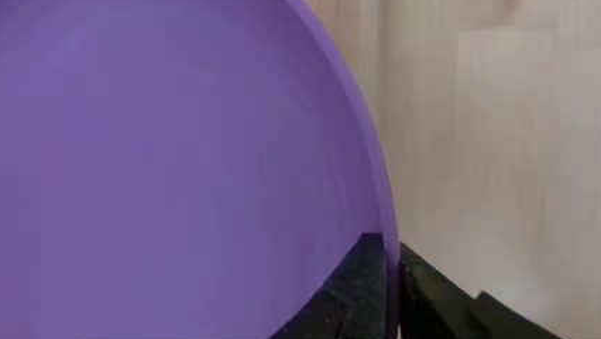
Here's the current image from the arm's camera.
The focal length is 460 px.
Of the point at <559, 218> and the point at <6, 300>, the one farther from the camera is the point at <559, 218>.
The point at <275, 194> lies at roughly 14 centimetres from the camera.
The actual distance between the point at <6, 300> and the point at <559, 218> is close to 25 centimetres.
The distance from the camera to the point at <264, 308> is 14 centimetres.
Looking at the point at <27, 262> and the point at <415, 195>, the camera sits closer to the point at <27, 262>.
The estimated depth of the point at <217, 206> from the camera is 15 centimetres.
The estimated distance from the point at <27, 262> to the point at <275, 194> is 10 centimetres.
